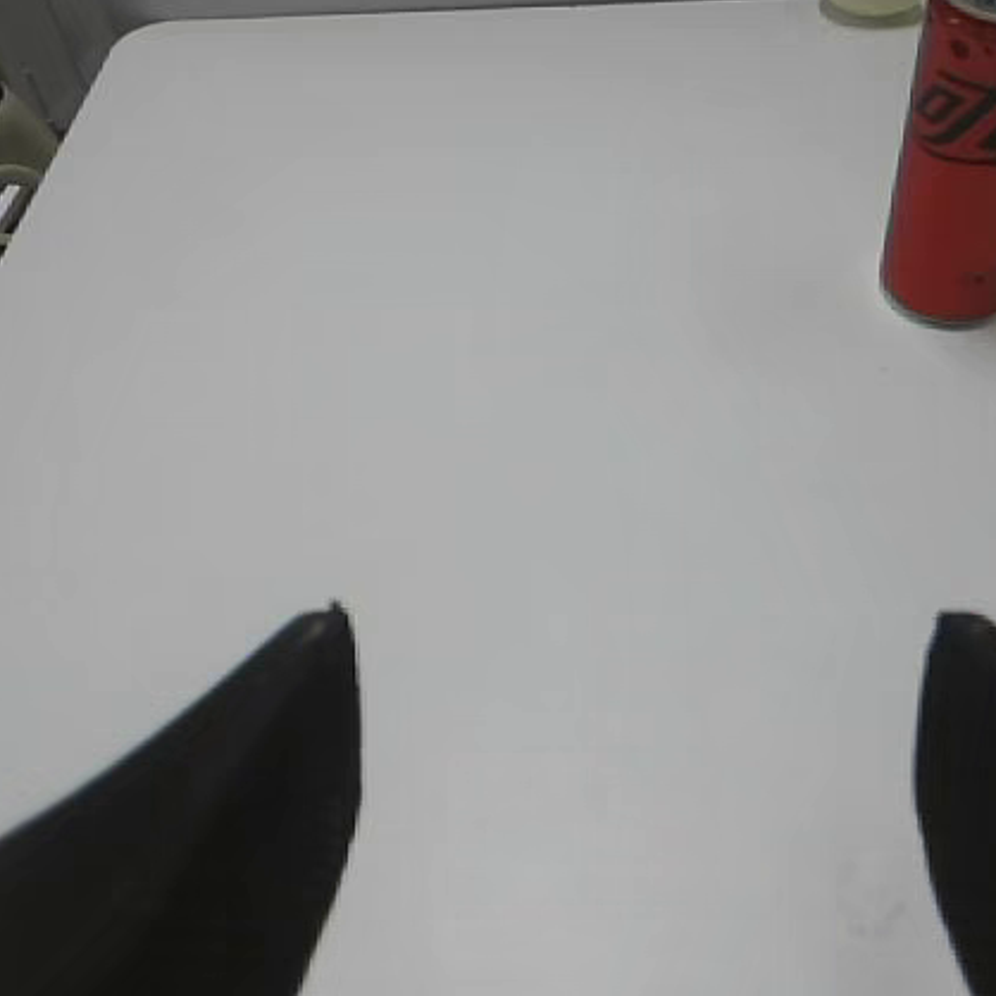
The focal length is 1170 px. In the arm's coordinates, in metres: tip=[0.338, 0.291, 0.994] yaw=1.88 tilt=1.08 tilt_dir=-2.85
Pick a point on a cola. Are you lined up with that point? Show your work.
Cola: pixel (987, 134)
Spot straight below the gripper: below the image
Offset right in the image: about 0.125 m
Offset up in the image: about 0.272 m
Image right, in the arm's axes = (cos(yaw), sin(yaw)) = (cos(1.88), sin(1.88)) = (-0.304, 0.953)
Image up, in the arm's axes = (-sin(yaw), cos(yaw)) = (-0.953, -0.304)
Move = offset right * image right + offset up * image up = 0.125 * (-0.304, 0.953) + 0.272 * (-0.953, -0.304) = (-0.297, 0.036) m
Goal = tip + move = (0.338, 0.291) + (-0.297, 0.036) = (0.041, 0.327) m
Distance to move = sqrt((-0.297)^2 + 0.036^2) = 0.299 m
Lined up (within 0.02 m)? 0.299 >= 0.02, so no
